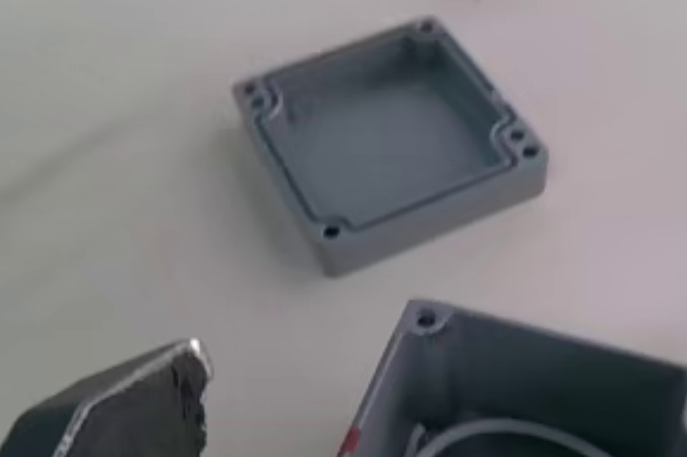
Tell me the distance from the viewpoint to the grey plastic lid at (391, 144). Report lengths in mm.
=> 278 mm.
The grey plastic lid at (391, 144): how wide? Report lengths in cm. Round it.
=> 7 cm.
